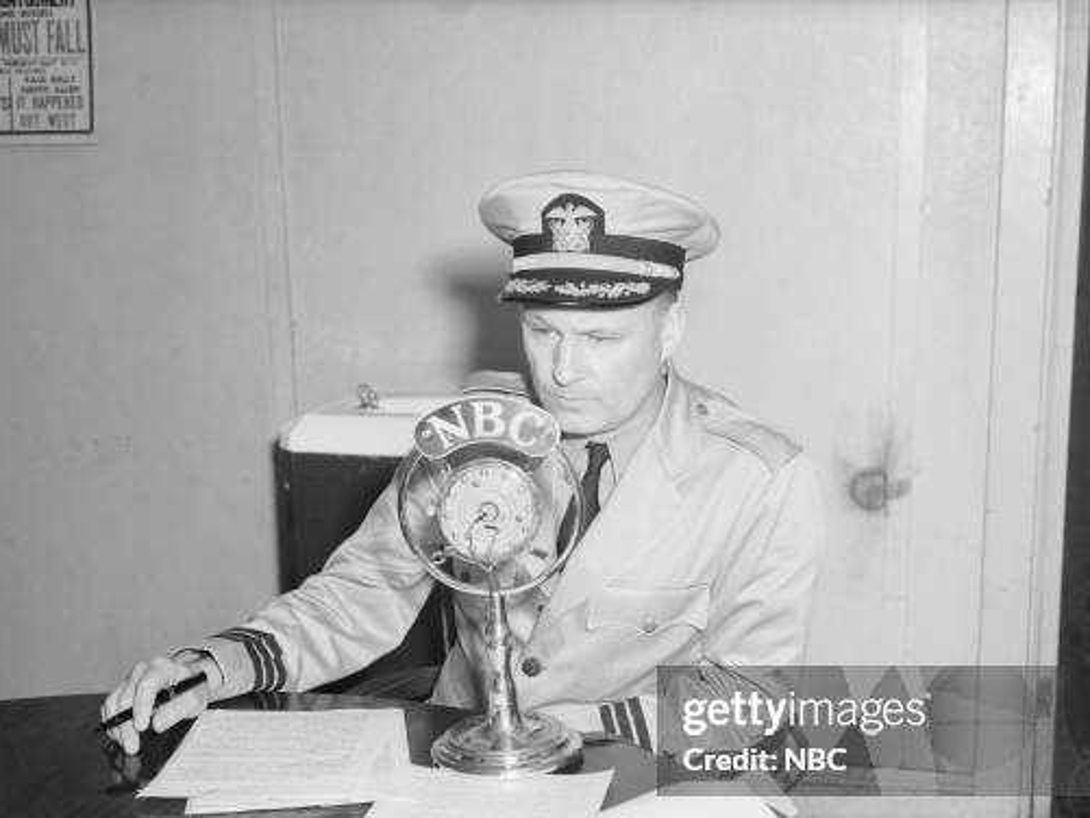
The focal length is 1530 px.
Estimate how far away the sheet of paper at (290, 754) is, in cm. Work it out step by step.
Edges: (159, 769), (409, 764)
Physical size: about 27.0 cm
Size in pixels = sqrt((409 - 159)^2 + (769 - 764)^2) = 250 px
Distance from the camera = focal length * physical size / size in pixels = 1530 * 27.0 / 250 = 165.2 cm
